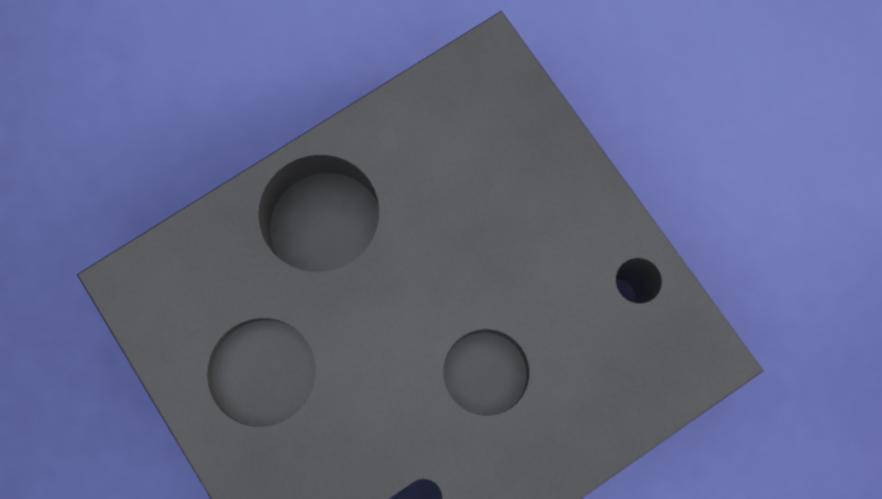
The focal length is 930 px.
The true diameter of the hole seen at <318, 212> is 3.2cm.
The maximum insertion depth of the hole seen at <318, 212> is 1.8cm.
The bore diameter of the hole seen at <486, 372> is 2.2cm.
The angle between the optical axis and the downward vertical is 11 degrees.
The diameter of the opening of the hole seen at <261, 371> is 2.8cm.
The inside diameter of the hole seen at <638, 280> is 1.2cm.
